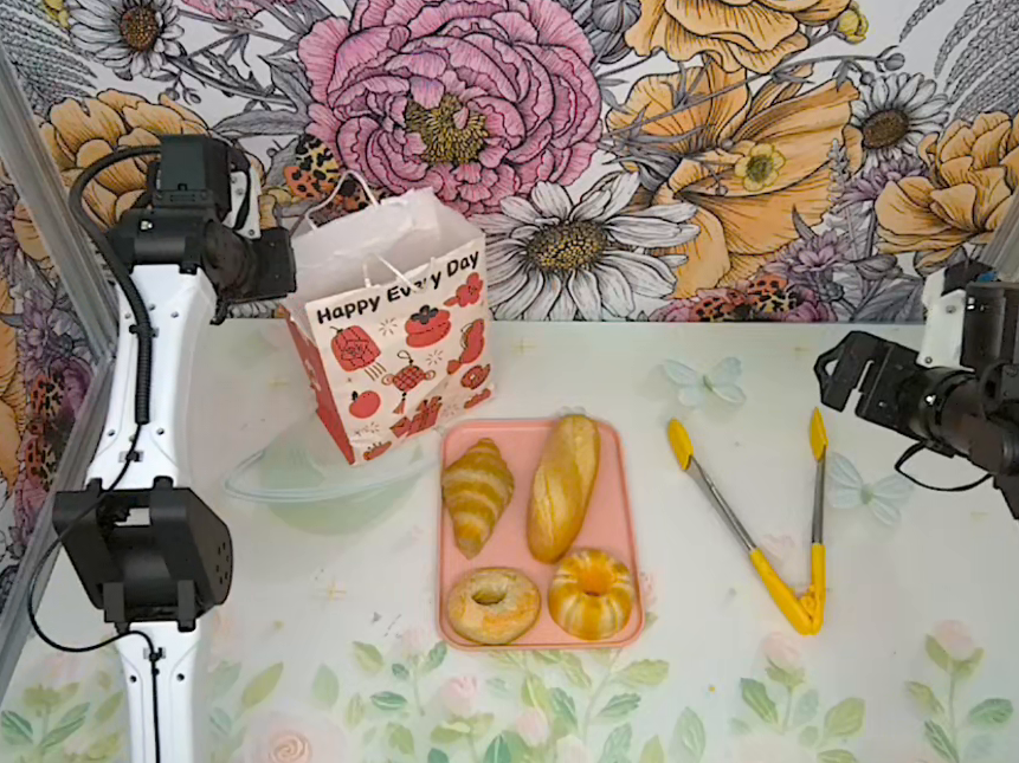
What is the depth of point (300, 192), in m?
1.106
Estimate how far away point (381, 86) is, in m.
0.998
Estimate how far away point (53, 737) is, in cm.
88.4
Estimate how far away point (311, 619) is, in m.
0.965
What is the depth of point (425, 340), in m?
0.998
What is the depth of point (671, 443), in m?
1.106
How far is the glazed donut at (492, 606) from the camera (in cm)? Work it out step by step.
Edge pixels: (445, 606), (539, 606)
Actual span ≈ 9.7 cm
Span in pixels = 539 - 445 = 94 px
Focal length ≈ 900 px
Depth = focal length × actual span / span in pixels = 900 × 9.7 / 94 = 92.9 cm
